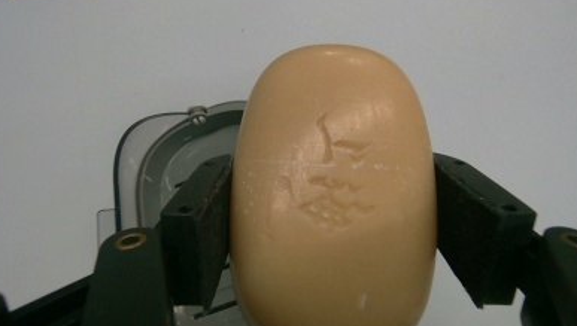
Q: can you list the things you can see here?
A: a bar of soap, a clear and grey plastic dish, dark gripper jaws and a plain pale surface.
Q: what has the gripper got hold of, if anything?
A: a peachy-orange bar of soap
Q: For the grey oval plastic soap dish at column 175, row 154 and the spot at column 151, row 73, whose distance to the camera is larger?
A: spot at column 151, row 73
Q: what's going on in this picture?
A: a dark two-jawed gripper is holding up a rounded peachy-orange bar that looks like soap, with a clear and grey plastic dish behind it on a pale surface.
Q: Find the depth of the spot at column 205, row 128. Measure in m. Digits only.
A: 0.175
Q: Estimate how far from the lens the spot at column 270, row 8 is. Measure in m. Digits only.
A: 0.278
